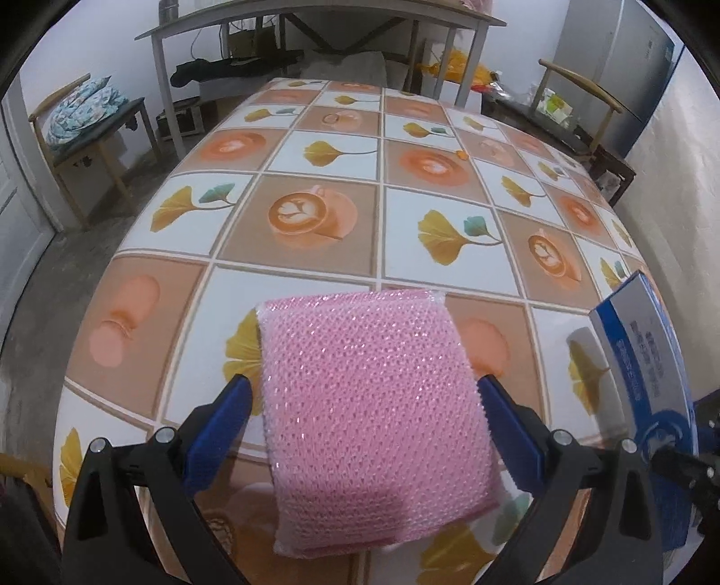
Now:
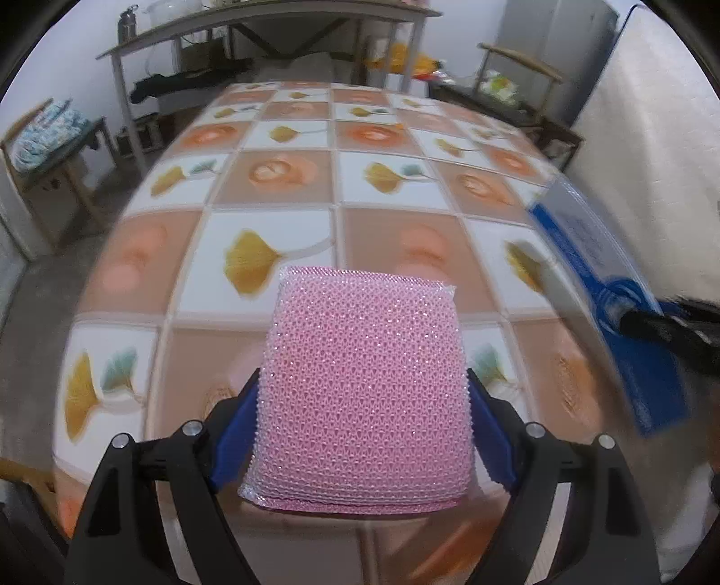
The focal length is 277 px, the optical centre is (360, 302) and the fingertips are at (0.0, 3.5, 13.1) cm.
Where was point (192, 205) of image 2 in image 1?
[194, 257]
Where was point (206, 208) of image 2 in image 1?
[211, 263]
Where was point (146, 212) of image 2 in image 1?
[141, 253]
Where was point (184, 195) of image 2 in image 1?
[187, 235]
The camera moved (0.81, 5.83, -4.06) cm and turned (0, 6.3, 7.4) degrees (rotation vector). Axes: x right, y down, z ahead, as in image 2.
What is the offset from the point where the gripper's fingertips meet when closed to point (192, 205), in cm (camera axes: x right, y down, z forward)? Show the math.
Same point in image 1: (194, 257)
Lens distortion: too large to triangulate
Depth by eye: about 17.8 cm
Right of the camera: about -13.1 cm
Down from the camera: about -7.6 cm
Offset = (right, down, depth) - fingertips = (-13.1, -7.6, 17.8) - (0.0, 3.5, 13.1) = (-13.1, -11.1, 4.7) cm
Between the fingers? no
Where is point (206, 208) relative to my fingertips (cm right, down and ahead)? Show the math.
Same point in image 1: (211, 263)
Lens distortion: too large to triangulate
Depth by eye: about 17.7 cm
Right of the camera: about -11.6 cm
Down from the camera: about -7.1 cm
Offset = (right, down, depth) - fingertips = (-11.6, -7.1, 17.7) - (0.0, 3.5, 13.1) = (-11.6, -10.6, 4.6) cm
Between the fingers? no
